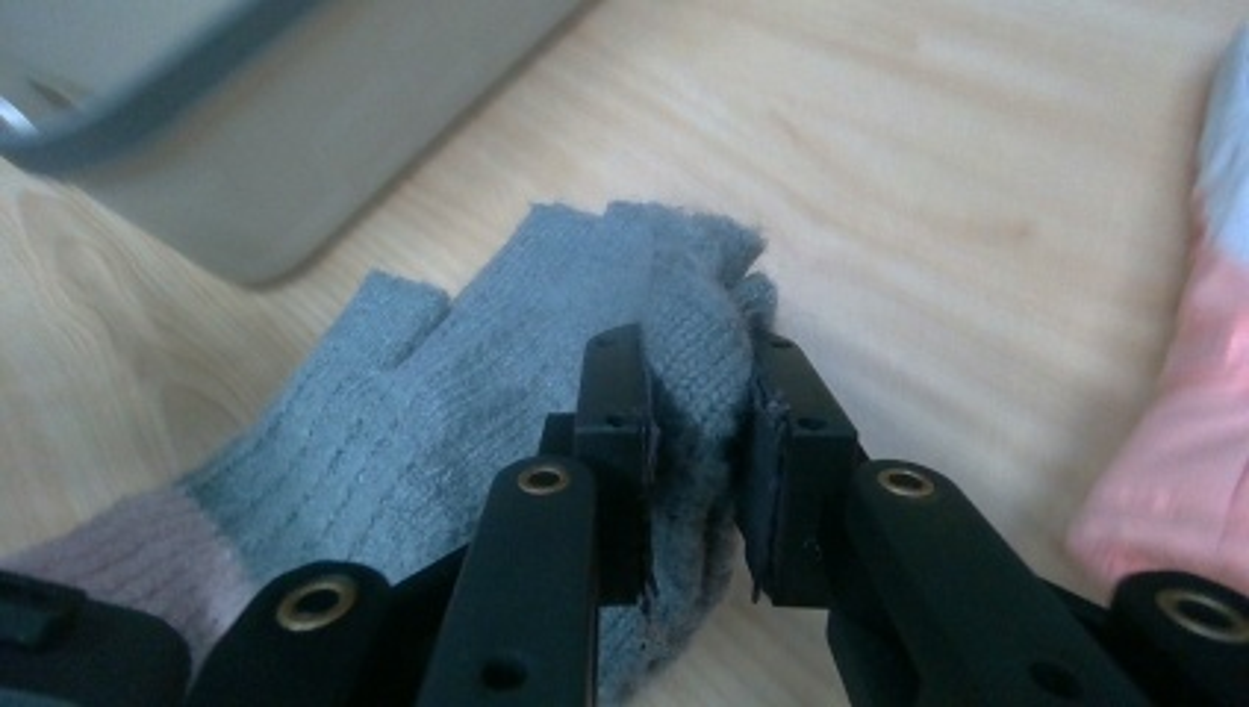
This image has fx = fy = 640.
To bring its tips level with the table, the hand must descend 0.07 m.
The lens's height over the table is 0.18 m.
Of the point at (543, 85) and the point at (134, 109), the point at (134, 109) is higher.
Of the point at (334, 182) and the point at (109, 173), the point at (109, 173) is higher.
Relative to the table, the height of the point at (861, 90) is 0.00 m.
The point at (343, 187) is 0.02 m above the table.
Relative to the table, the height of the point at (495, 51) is 0.02 m.
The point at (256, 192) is 0.04 m above the table.
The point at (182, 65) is 0.09 m above the table.
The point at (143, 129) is 0.08 m above the table.
